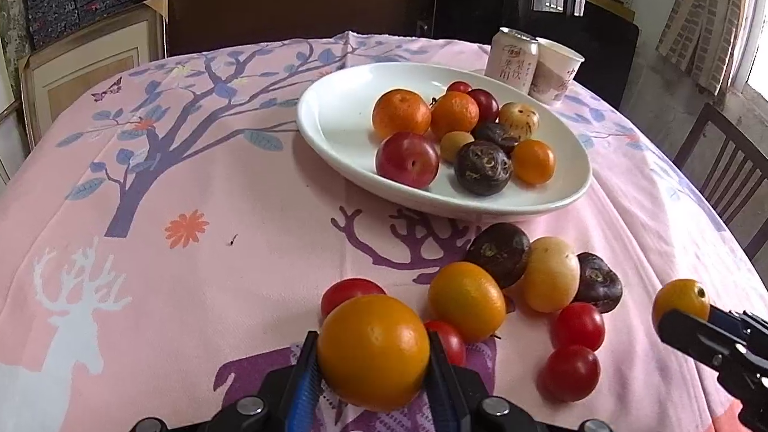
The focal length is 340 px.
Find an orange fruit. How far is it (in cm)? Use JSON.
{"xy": [371, 341], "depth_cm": 9.4}
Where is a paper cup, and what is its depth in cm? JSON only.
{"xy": [557, 62], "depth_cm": 34.5}
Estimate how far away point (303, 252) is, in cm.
19.8
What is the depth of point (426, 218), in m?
0.226
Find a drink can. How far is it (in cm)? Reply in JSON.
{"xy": [514, 49], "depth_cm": 33.9}
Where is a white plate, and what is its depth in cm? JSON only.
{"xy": [334, 110], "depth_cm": 28.8}
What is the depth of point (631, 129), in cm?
36.5
